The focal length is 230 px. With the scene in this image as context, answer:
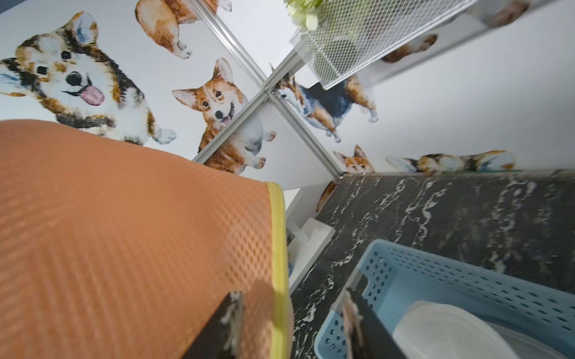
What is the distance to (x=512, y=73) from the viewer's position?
0.344 meters

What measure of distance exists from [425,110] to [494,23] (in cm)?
18.4

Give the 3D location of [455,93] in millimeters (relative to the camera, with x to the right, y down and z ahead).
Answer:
(317, -152, 419)

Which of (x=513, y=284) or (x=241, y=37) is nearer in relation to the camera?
(x=513, y=284)

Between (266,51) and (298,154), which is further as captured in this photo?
(298,154)

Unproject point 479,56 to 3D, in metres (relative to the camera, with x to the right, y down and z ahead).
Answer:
(0.310, -0.185, 0.355)

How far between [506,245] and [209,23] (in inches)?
35.36

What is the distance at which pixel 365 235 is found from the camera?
599 mm

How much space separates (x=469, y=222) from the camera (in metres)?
0.424

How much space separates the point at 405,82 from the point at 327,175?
504 millimetres

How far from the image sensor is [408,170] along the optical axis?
0.658 metres

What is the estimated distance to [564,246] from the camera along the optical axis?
0.310 m

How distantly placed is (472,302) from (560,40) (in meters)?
0.355

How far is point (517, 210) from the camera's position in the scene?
1.245 feet

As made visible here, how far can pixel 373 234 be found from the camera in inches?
22.71

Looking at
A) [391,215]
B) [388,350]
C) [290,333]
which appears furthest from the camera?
[391,215]

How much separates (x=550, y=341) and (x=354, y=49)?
42.6 cm

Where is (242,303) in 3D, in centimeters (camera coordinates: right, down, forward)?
(-1.8, 4.6, 9.4)

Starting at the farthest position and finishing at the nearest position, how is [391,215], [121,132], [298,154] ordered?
[298,154] > [121,132] > [391,215]

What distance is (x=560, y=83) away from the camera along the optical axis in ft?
1.034

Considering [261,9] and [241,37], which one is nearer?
[261,9]

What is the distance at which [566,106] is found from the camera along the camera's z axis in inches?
12.90

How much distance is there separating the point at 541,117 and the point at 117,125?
3.043 feet
